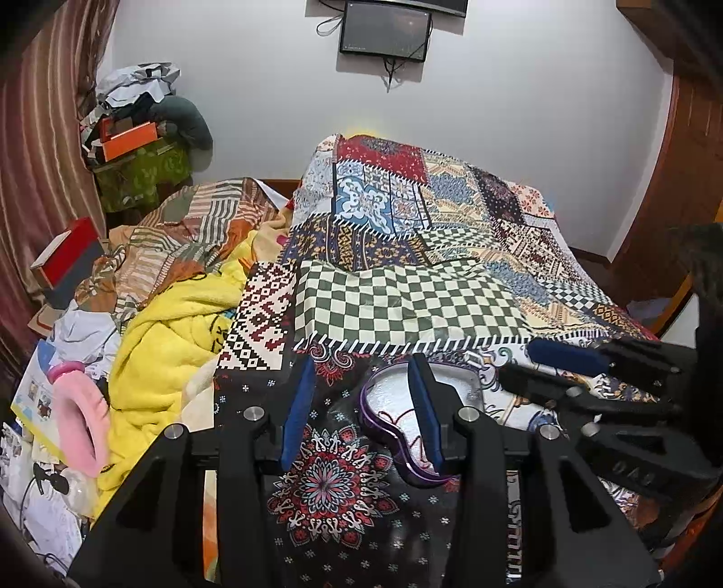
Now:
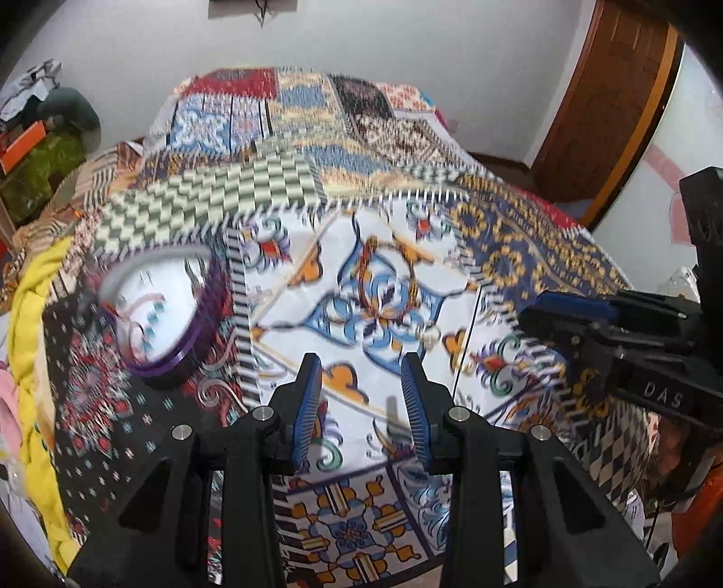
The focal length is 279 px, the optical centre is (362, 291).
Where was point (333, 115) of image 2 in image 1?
[480, 216]
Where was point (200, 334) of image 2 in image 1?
hidden
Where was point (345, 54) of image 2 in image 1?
[462, 135]
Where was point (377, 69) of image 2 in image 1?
[490, 154]
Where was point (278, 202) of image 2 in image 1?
[504, 331]
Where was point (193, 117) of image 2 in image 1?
[358, 188]
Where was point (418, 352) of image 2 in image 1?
hidden
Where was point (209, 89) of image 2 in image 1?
[367, 159]
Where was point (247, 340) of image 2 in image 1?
hidden
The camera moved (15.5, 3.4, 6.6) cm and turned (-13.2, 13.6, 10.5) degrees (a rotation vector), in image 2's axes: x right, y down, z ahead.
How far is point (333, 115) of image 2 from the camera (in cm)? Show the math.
Same point in image 1: (480, 216)
Lens distortion: too large to triangulate
Depth ≈ 52.9 cm
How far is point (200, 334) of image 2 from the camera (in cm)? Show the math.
Same point in image 1: hidden, so can't triangulate
Depth ≈ 15.0 cm
